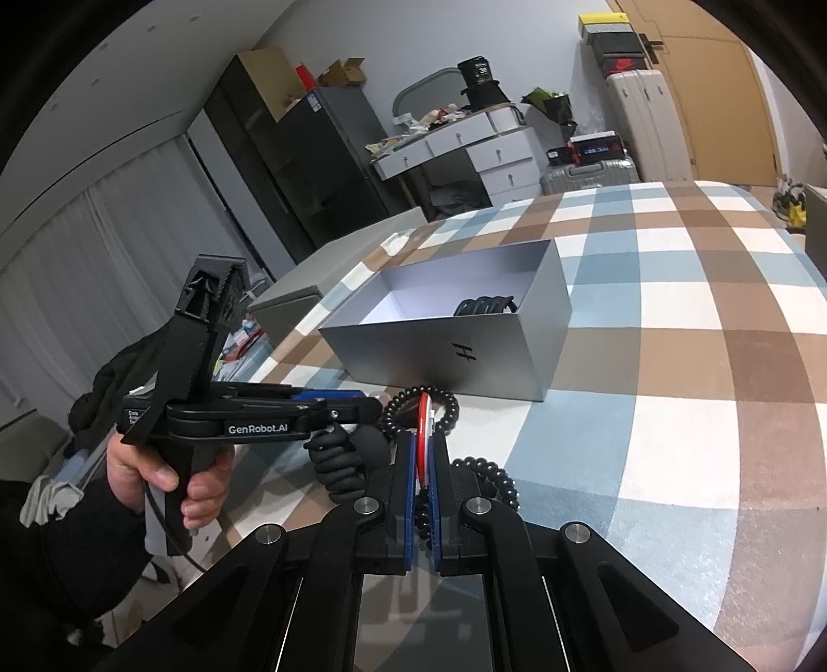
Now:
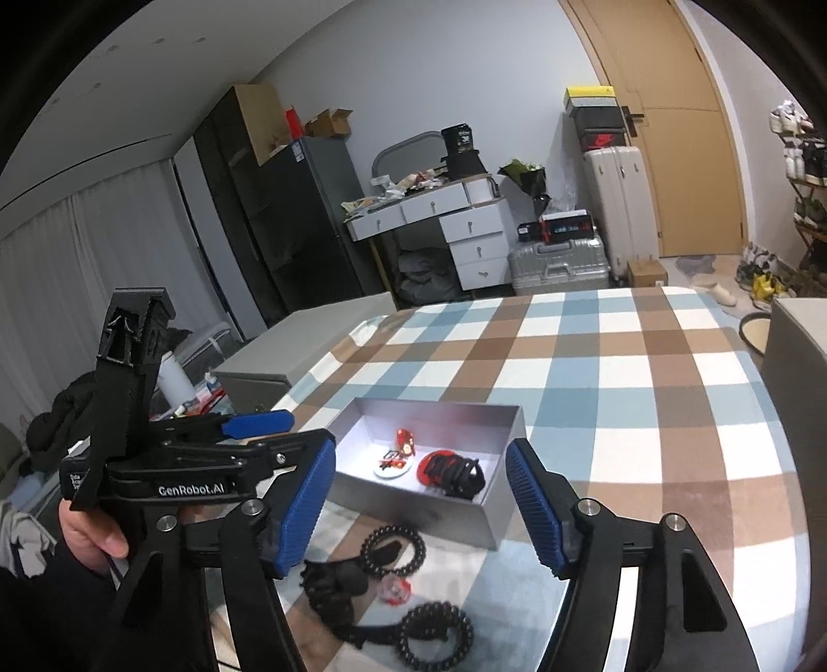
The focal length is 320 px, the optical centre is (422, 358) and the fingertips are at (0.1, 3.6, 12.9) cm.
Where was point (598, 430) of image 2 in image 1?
[643, 284]
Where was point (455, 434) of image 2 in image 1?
[487, 285]
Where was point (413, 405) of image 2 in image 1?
[440, 267]
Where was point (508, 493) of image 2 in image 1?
[552, 334]
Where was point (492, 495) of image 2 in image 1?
[529, 310]
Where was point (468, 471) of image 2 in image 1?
[502, 307]
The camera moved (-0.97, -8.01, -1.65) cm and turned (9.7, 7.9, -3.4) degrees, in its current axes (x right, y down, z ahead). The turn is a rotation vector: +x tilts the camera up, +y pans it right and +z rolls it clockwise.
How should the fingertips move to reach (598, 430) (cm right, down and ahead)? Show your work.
In image 1: (643, 284)
Lens distortion: too large to triangulate
Depth by eye ≈ 26.0 cm
Right of the camera ≈ 16.4 cm
Down from the camera ≈ 6.7 cm
From the fingertips = (right, down, depth) - fingertips = (16.4, 6.7, 26.0) - (0.1, 3.6, 12.9) = (16.3, 3.1, 13.1) cm
Is that point where the fingertips would close? no
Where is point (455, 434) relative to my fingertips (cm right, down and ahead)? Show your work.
In image 1: (487, 285)
Lens distortion: small
Corrected for the turn = (487, 285) rotated by (-9.7, -7.9, 3.4) degrees = (443, 344)
Parallax in y = 344 - 434 = -90 px
Pixels from centre = 344 - 358 = -14 px
Depth = (focal length * move down - pixels from centre * move ahead) / parallax = (320 * (-8.01) - (-14) * (-1.65)) / (-90) = (-2563.2 - 23.1) / (-90) = -2586.3 / (-90) = 28.7 cm
Right of the camera = (x - centre x) * depth / focal length = (455 - 422) * 28.7 / 320 = 3.0 cm
Down from the camera = (y - centre y) * depth / focal length = (434 - 358) * 28.7 / 320 = 6.8 cm
From the fingertips = (right, down, depth) - fingertips = (3.0, 6.8, 28.7) - (0.1, 3.6, 12.9) = (2.9, 3.2, 15.8) cm
Is that point where the fingertips would close? no
